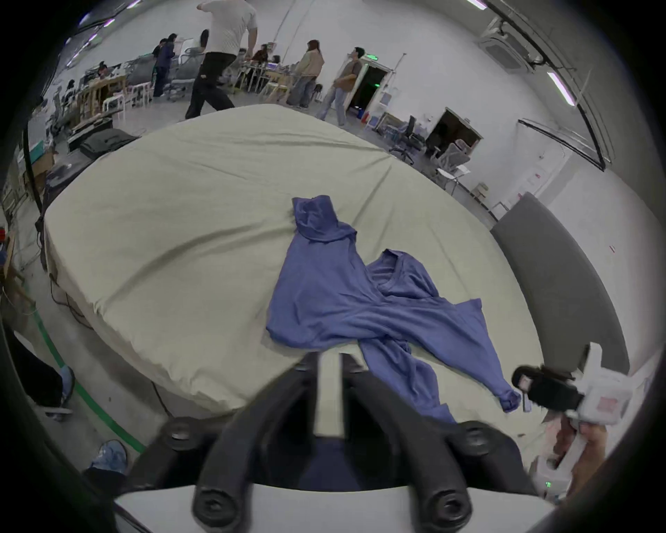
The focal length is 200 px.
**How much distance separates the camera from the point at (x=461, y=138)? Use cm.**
481.3cm

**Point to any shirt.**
(x=360, y=306)

